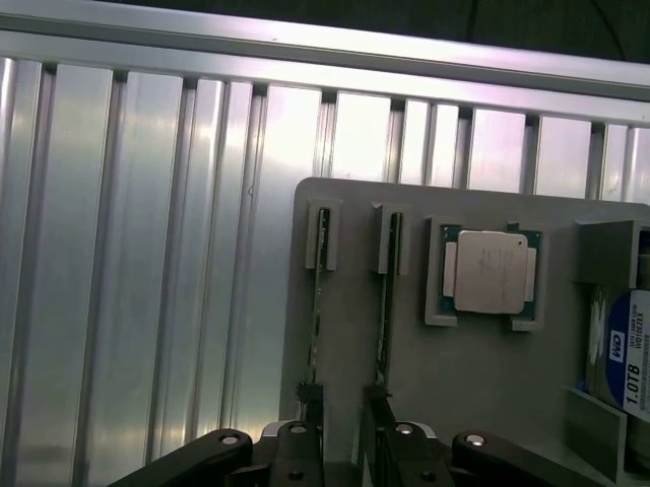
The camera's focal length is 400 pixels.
the point at x=342, y=421 distance to camera ... 218 mm.
depth reading for the point at x=179, y=317 ... 226 mm.
the point at x=599, y=364 depth ... 209 mm.
lens-to-hard drive @ x=629, y=354 distance ... 191 mm.
point-to-point distance the CPU @ x=490, y=271–the grey holder @ x=354, y=335 ... 79 mm.
the CPU @ x=490, y=271 depth (from camera) ... 209 mm.
the point at x=360, y=154 camera depth ... 229 mm.
camera range to the grey holder @ x=354, y=335 ... 219 mm.
